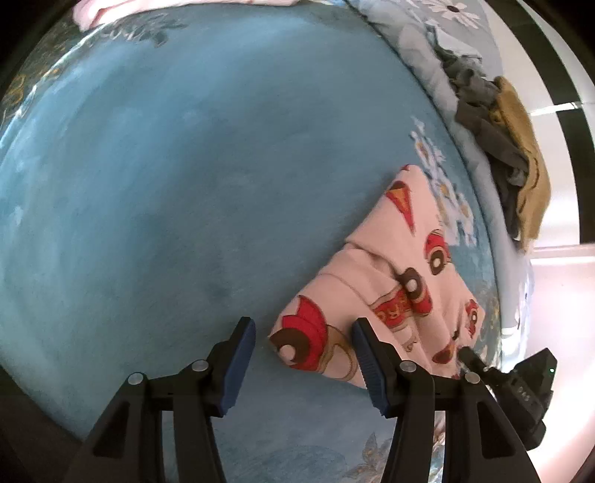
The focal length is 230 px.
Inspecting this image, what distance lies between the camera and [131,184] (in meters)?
0.120

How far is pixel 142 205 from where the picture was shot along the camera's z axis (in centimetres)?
12.2

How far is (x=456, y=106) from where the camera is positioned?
322 millimetres

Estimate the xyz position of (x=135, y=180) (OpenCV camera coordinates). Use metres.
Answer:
(-0.113, -0.050, 0.121)

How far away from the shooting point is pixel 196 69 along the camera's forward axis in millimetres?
141

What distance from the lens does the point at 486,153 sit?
0.322 meters

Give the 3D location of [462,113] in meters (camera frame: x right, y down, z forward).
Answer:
(0.336, -0.289, 0.319)

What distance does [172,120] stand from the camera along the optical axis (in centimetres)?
13.4

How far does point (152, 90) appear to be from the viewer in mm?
123

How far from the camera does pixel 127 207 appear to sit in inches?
4.62

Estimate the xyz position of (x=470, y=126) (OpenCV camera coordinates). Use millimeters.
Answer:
(352, -261, 321)

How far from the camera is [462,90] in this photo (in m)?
0.306
